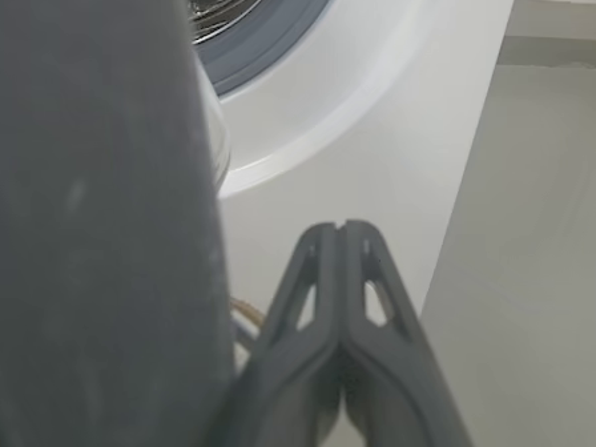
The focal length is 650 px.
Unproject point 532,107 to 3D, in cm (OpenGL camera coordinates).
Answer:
(44.2, 21.7, -120.3)

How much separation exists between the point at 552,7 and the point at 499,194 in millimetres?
771

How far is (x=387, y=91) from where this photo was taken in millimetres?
496

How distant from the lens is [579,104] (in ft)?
4.048

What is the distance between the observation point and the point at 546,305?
79.7cm

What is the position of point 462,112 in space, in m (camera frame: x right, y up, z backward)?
(0.133, 0.089, -0.522)

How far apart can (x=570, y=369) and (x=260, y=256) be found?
0.382 meters

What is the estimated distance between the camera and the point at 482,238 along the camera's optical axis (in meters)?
0.883

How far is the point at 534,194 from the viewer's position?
0.972 m

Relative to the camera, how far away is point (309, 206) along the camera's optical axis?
55.4cm

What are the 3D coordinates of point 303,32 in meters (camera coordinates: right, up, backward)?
(0.003, 0.139, -0.471)

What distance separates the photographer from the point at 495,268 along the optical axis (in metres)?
0.837

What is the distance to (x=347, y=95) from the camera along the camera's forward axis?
19.85 inches

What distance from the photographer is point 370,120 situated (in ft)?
1.677

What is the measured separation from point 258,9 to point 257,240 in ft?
0.646
